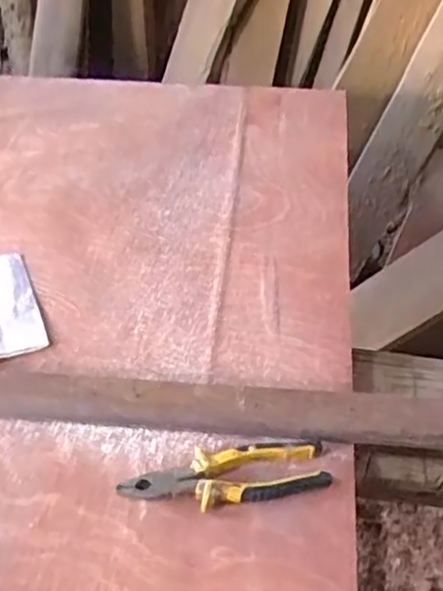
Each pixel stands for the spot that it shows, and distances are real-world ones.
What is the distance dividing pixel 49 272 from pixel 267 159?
35.9 centimetres

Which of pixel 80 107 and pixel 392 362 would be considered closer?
pixel 392 362

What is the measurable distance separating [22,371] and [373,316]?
82.1 cm

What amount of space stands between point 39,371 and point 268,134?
515 mm

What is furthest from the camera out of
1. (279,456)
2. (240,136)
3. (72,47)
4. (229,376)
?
(72,47)

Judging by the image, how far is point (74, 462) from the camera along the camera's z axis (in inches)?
26.48

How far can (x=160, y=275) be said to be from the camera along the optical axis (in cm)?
83.8

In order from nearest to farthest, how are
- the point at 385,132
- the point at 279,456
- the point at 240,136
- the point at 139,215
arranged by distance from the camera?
1. the point at 279,456
2. the point at 139,215
3. the point at 240,136
4. the point at 385,132

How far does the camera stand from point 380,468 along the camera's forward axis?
0.711 m

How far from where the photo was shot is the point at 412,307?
1320 millimetres

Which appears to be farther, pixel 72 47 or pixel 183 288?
pixel 72 47

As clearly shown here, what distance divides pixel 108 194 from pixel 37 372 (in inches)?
12.39

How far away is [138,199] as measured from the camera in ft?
3.065

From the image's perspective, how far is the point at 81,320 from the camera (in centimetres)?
79.3

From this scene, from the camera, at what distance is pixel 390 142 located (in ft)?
4.312

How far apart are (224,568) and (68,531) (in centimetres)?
15.2

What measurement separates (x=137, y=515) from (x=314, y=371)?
0.247m

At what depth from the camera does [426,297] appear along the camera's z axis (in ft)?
4.290

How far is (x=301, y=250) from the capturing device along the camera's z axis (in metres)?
0.869

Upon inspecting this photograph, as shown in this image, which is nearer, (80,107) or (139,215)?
(139,215)

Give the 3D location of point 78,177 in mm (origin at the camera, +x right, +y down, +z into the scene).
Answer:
(-208, -171, 966)

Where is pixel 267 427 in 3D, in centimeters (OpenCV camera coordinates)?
(4.8, 13.8, 68.9)

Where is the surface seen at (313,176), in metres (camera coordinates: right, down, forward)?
(0.132, -0.171, 0.955)
